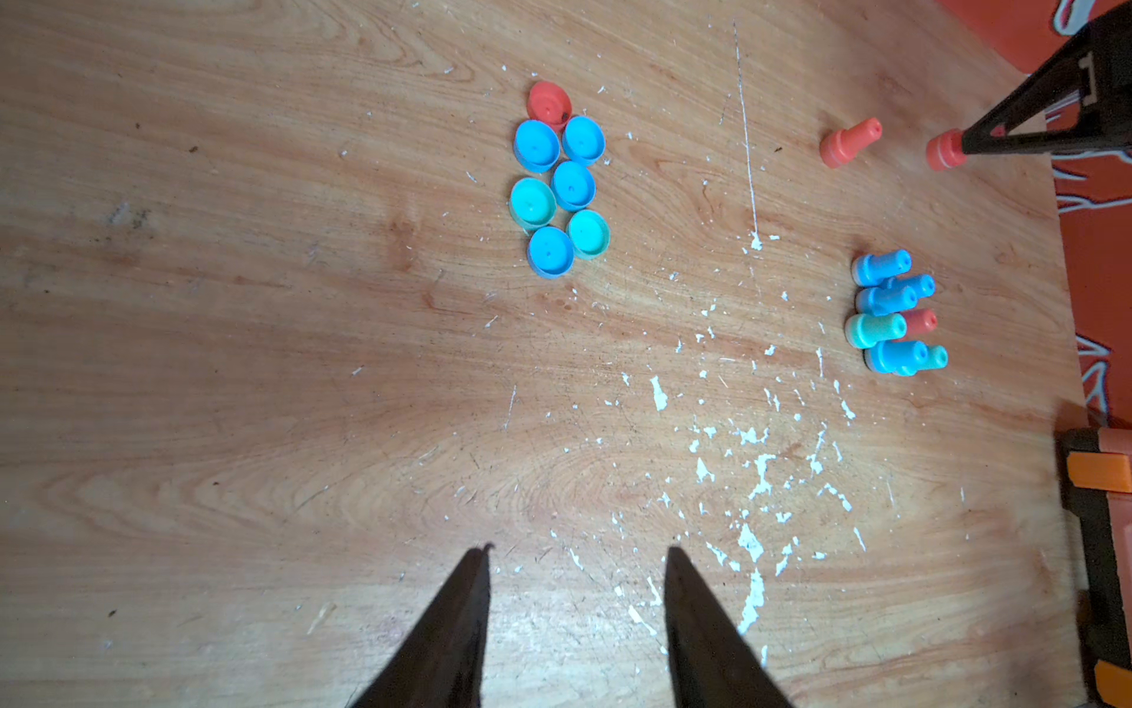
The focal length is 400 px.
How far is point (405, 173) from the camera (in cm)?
20.4
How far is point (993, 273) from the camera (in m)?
0.44
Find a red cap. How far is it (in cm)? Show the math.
Location: (548, 101)
Endpoints: (529, 94), (570, 114)
Apparent size = sqrt((570 - 529)^2 + (114 - 94)^2) = 46 px
Actual size ≈ 2.7 cm
Depth = focal length * actual size / apparent size = 400 * 2.7 / 46 = 23.5 cm
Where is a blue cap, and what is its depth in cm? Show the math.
Location: (548, 249)
Endpoints: (529, 262), (571, 242)
Apparent size = sqrt((571 - 529)^2 + (262 - 242)^2) = 47 px
Actual size ≈ 2.7 cm
Depth = focal length * actual size / apparent size = 400 * 2.7 / 47 = 23.0 cm
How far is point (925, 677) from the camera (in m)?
0.30
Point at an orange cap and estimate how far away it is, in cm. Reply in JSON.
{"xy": [843, 143], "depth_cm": 32.7}
